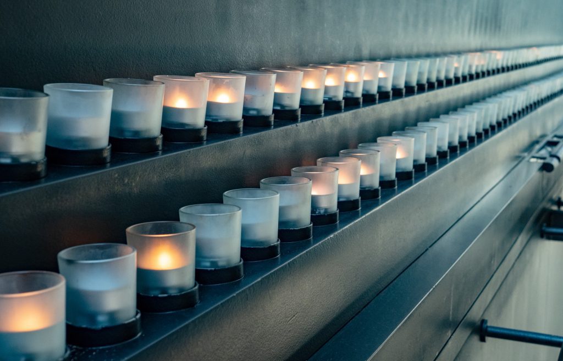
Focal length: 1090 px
**Hey, which is nearer the camera, the glass rim at (x=96, y=261) or the white wax at (x=183, y=117)?**
the glass rim

**How far away does the glowing candle holder at (x=100, y=294) sit from the point where this was shot?**
84.7 centimetres

**Where along the depth axis is the black metal candle base at (x=103, y=333), counting from the camera?**
84.7 centimetres

**Find which of the spot at pixel (x=267, y=15) and the spot at pixel (x=25, y=259) lies farther from the camera.**
the spot at pixel (x=267, y=15)

**In this picture, how far from the camera is the lit candle at (x=164, y=256)?**
91.8 centimetres

